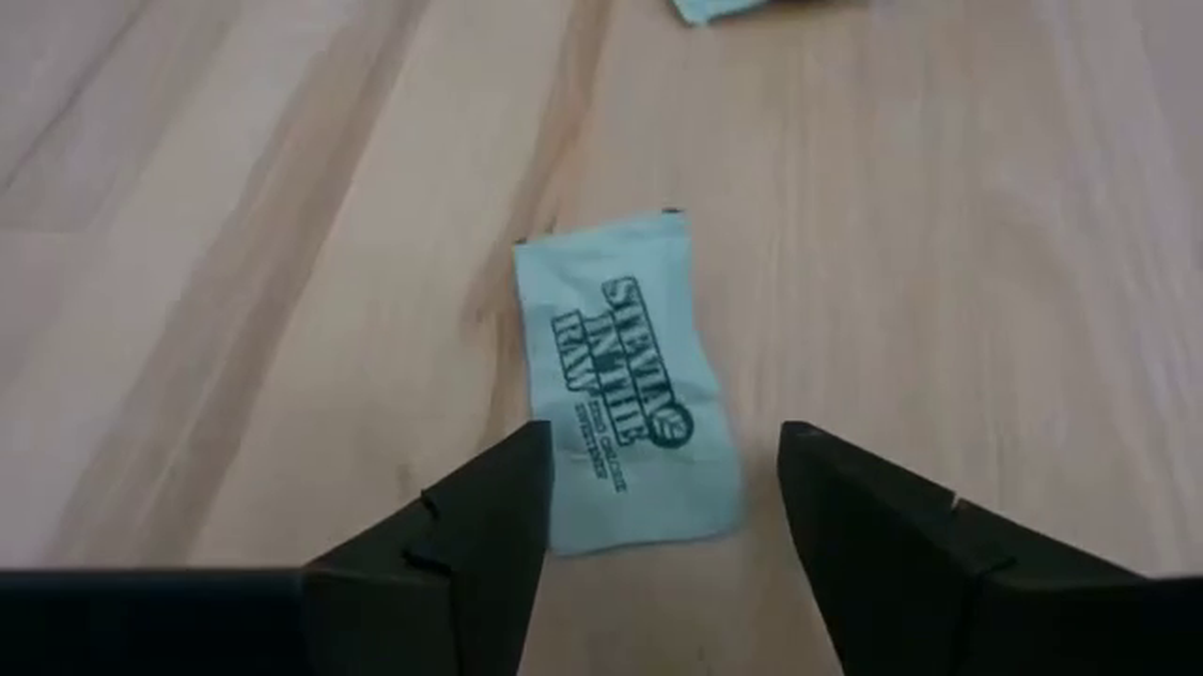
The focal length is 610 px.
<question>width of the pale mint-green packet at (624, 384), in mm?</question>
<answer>~35 millimeters</answer>
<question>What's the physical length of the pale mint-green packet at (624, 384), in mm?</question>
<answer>~64 millimeters</answer>
